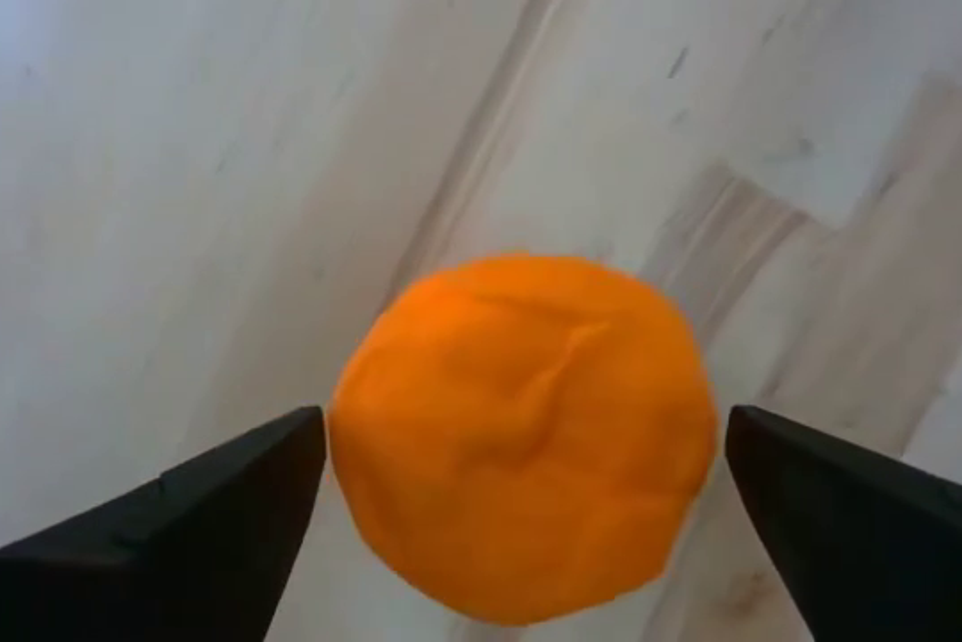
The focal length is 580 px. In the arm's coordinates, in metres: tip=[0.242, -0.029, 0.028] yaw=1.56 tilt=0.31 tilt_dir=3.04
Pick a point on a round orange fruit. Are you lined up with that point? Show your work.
Round orange fruit: pixel (522, 437)
Where the gripper would land: (530, 428)
Gap right in the picture ~ -0.003 m
Gap up in the picture ~ 0.001 m
Picture right, in the arm's axes = (cos(yaw), sin(yaw)) = (cos(1.56), sin(1.56)) = (0.011, 1.000)
Picture up, in the arm's axes = (-sin(yaw), cos(yaw)) = (-1.000, 0.011)
Move = gap right * picture right + gap up * picture up = -0.003 * (0.011, 1.000) + 0.001 * (-1.000, 0.011) = (-0.001, -0.003) m
Target = tip + move = (0.242, -0.029) + (-0.001, -0.003) = (0.241, -0.032) m
Length of the move = sqrt((-0.001)**2 + (-0.003)**2) = 0.003 m
Lined up (within 0.02 m)? 0.003 < 0.02, so yes
